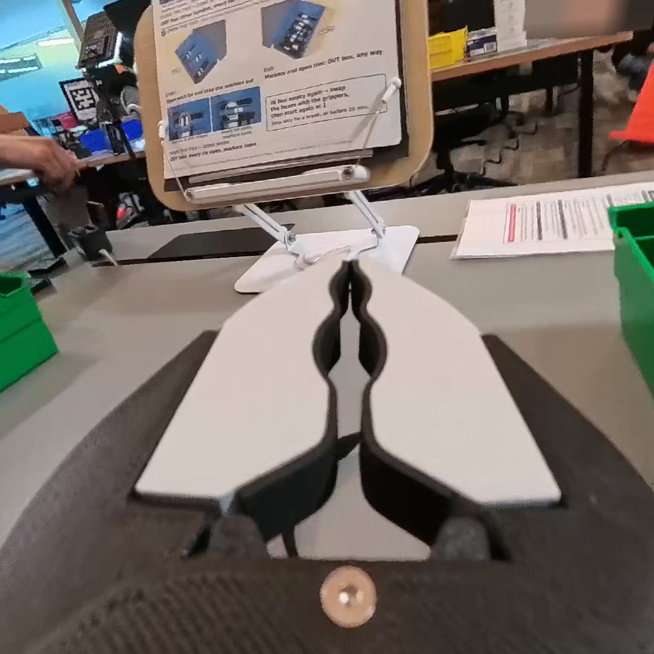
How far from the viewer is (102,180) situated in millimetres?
2575

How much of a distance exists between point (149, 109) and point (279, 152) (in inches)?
7.41

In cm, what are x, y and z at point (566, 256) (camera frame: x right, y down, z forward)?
(25.7, -7.7, 46.0)

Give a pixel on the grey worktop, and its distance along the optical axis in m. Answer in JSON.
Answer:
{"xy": [140, 306], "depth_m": 0.634}

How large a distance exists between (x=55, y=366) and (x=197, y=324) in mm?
172

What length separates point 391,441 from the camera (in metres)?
0.07

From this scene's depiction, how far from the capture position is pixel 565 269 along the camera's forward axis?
0.44m

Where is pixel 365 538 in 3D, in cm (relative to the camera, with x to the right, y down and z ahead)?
(2.4, 12.1, 27.4)

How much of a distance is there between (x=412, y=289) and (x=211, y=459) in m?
0.06

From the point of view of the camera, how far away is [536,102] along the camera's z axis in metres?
3.91

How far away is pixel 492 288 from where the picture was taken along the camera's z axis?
1.466 ft

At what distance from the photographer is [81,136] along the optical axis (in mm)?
2506

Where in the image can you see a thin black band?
(348, 447)

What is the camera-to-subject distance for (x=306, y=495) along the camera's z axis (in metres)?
0.08

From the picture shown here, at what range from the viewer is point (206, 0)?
1.495 ft
